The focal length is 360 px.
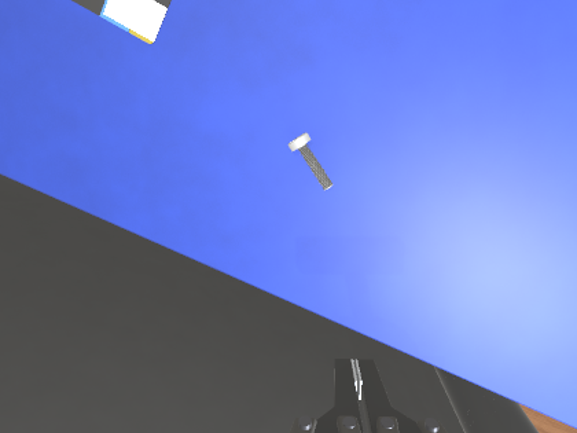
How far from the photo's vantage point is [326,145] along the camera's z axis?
244 mm

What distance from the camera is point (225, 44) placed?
0.231 m

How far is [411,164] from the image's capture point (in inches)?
9.59

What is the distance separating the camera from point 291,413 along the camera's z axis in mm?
657

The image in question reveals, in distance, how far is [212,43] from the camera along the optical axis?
23.2cm

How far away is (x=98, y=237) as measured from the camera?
35.09 inches

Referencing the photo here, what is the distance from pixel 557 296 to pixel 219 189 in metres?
0.263

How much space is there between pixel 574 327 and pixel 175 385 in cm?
55.9

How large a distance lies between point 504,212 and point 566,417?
18.8 cm

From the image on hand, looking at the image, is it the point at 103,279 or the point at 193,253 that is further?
the point at 103,279

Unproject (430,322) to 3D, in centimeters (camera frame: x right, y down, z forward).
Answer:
(11.0, 8.1, 27.6)

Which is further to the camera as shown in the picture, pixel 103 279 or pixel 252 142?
pixel 103 279

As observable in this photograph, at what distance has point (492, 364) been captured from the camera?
28.3 cm

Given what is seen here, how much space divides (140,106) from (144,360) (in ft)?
1.684

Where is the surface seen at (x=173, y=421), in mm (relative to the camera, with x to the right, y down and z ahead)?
(-169, 301, 551)

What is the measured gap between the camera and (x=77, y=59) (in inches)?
9.50
